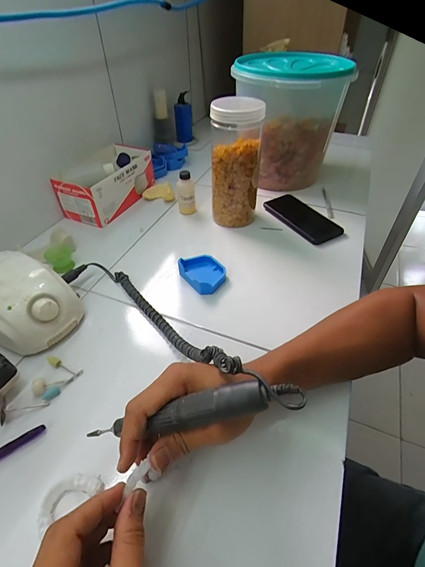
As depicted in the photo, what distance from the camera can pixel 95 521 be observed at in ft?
0.697

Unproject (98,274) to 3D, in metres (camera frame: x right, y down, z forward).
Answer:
(-0.190, -0.015, 0.507)

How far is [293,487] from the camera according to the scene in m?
0.299

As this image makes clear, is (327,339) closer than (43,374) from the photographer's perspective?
Yes

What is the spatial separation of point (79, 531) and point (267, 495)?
0.573ft

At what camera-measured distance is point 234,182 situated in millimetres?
544

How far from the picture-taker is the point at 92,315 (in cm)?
45.1

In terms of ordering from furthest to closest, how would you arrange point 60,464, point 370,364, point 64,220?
point 64,220, point 370,364, point 60,464

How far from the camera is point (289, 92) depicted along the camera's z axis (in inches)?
22.26

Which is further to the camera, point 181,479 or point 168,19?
point 168,19

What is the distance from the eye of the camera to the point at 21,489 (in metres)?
0.293

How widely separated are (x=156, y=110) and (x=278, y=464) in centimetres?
86.0

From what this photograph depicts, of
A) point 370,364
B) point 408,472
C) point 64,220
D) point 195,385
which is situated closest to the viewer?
point 195,385

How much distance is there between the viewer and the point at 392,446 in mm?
1067

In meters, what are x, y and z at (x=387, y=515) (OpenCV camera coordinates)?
(0.255, 0.338, 0.441)

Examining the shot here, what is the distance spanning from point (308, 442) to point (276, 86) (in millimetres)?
584

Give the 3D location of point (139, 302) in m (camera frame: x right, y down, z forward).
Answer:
(-0.110, 0.029, 0.454)

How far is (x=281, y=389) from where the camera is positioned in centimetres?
23.8

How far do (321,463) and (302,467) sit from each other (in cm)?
2.0

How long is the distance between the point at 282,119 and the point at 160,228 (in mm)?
333

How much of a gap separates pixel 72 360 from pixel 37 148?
57.9 centimetres

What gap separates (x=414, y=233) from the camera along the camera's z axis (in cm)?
223.6

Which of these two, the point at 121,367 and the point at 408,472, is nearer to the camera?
the point at 121,367
